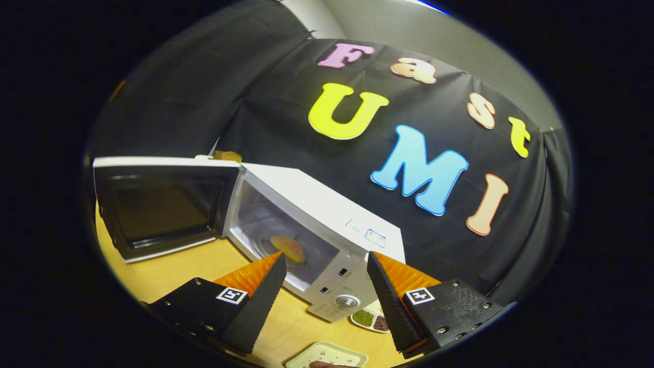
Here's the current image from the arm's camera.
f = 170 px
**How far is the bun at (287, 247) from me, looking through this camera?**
approximately 0.372 m

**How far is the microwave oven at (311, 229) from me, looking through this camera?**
approximately 0.260 m

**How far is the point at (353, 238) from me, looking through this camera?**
approximately 0.245 m

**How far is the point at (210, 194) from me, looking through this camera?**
approximately 0.292 m

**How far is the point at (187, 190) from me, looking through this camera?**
approximately 0.230 m

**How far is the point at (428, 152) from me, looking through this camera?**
approximately 0.553 m

